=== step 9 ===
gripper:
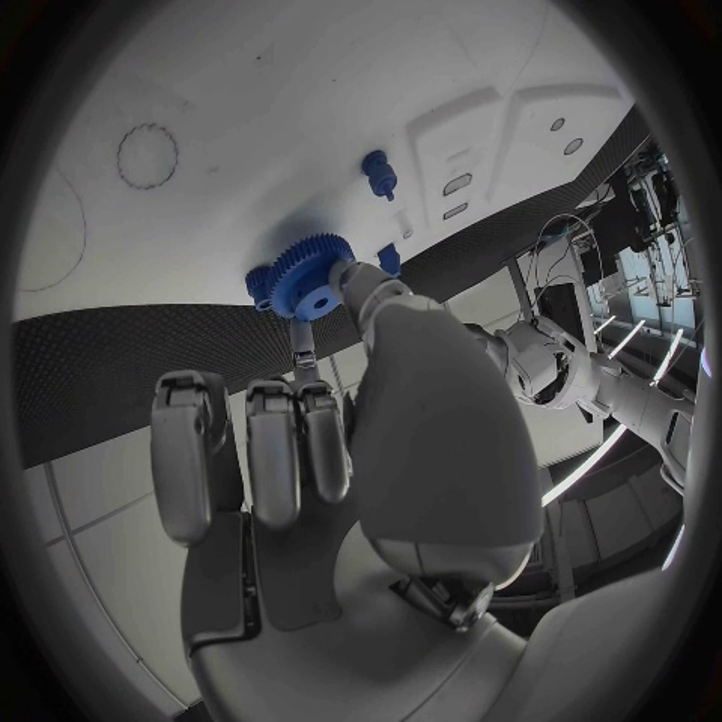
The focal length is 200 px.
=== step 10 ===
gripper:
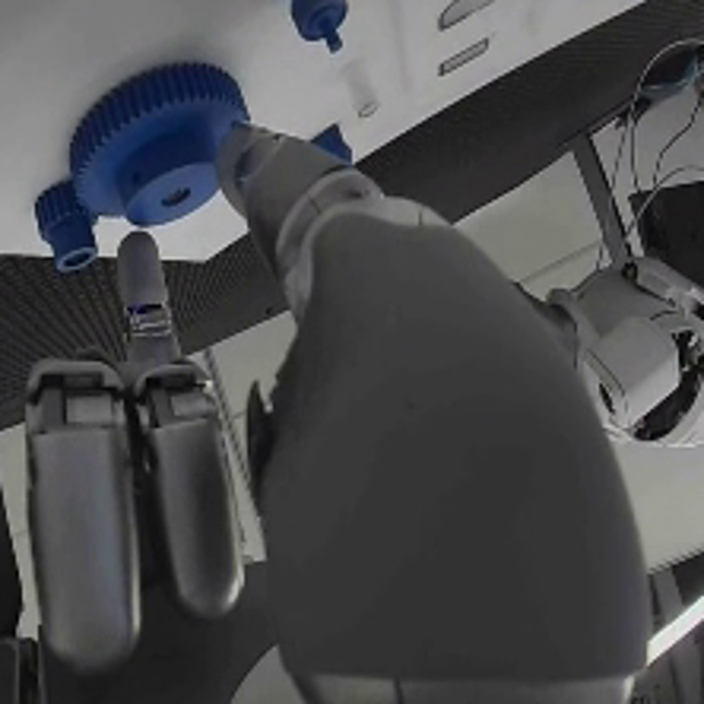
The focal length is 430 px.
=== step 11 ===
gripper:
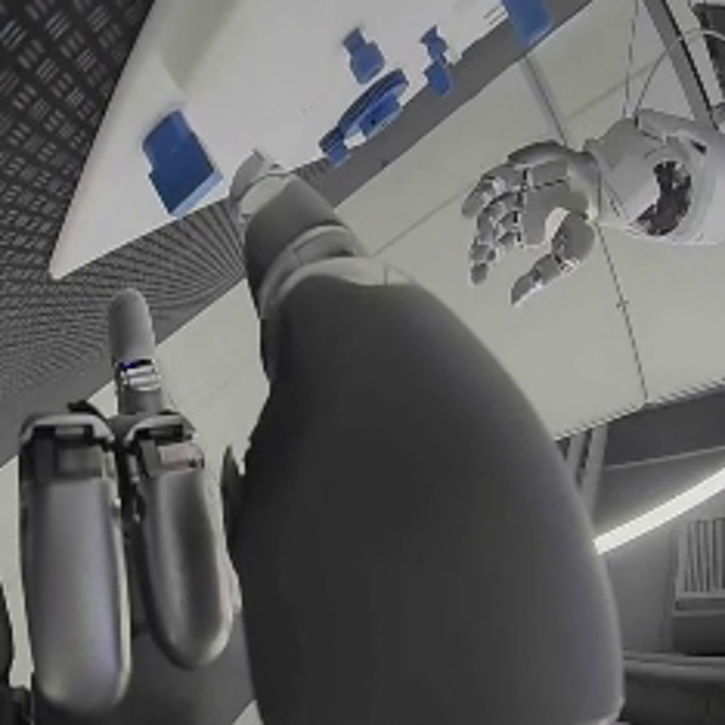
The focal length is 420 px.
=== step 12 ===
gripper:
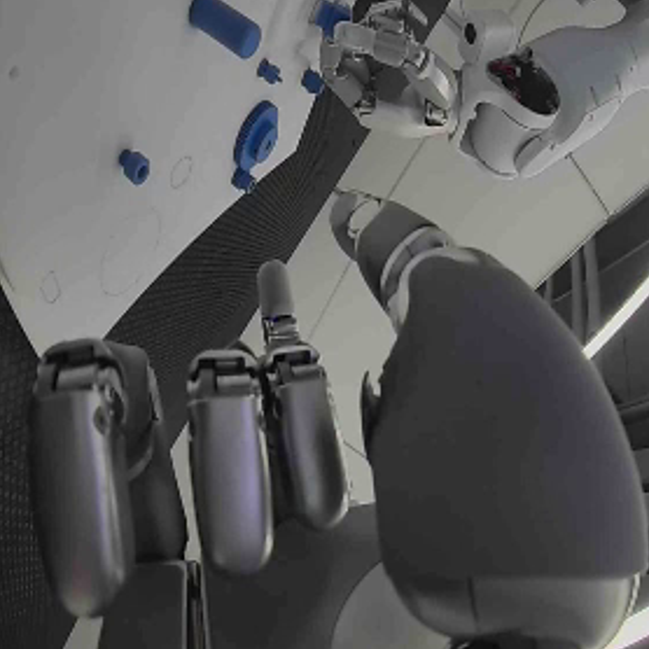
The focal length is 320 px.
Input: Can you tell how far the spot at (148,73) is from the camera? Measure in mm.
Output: 135 mm
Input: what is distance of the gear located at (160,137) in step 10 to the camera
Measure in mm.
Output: 114 mm
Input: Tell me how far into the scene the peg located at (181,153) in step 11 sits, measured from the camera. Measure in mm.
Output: 116 mm
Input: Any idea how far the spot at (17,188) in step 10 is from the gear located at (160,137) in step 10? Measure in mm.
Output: 53 mm
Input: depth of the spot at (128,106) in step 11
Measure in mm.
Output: 97 mm
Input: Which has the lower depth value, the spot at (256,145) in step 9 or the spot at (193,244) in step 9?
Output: the spot at (256,145) in step 9
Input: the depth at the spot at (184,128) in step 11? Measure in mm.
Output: 116 mm
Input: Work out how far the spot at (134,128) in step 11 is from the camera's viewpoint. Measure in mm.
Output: 107 mm
